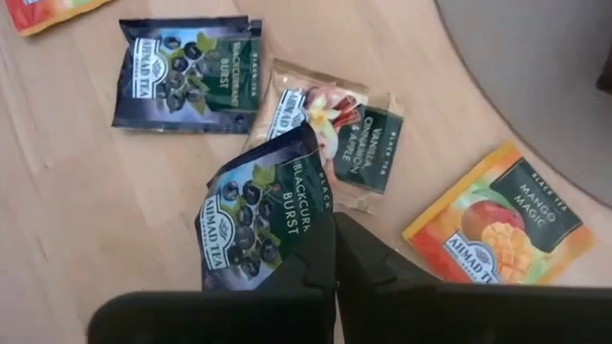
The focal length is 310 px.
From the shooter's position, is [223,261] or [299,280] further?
[223,261]

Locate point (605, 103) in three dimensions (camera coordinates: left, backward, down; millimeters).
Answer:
(-165, -167, -38)

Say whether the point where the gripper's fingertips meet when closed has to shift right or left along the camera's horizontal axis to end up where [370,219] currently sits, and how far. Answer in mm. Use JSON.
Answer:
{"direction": "right", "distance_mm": 24}

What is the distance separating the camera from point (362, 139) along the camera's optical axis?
0.162m

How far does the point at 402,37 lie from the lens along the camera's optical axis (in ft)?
0.576

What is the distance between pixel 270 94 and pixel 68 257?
5.25 inches

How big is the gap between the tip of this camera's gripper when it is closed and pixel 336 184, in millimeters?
52

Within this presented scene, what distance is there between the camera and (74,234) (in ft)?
0.517

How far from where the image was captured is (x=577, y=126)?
0.542 ft

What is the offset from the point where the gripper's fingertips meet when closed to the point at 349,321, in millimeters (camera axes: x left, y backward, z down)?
(-2, 29, 20)

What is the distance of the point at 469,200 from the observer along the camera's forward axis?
156 mm

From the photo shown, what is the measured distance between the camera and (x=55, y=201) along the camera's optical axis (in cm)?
16.1

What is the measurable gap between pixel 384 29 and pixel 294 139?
3.93 inches

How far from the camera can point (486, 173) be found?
0.520 ft

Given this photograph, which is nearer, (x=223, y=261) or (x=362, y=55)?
(x=223, y=261)

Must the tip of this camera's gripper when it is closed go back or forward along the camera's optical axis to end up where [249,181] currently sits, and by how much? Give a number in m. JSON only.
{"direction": "forward", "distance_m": 0.023}

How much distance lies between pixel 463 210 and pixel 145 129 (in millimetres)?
170

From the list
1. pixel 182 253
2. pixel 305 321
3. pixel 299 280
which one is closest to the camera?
pixel 305 321

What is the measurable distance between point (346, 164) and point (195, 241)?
0.282 ft

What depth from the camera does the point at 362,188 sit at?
15.9 centimetres

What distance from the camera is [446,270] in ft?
0.487

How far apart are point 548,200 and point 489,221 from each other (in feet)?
0.113

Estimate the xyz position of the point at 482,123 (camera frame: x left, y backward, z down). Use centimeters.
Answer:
(-9.7, -16.7, -2.7)

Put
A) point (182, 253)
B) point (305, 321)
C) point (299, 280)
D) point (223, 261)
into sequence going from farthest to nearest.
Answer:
point (182, 253)
point (223, 261)
point (299, 280)
point (305, 321)

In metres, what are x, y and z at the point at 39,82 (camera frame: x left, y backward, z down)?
(0.148, -0.173, -0.052)

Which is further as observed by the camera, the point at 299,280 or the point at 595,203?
the point at 595,203

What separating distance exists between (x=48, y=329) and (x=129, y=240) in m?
0.055
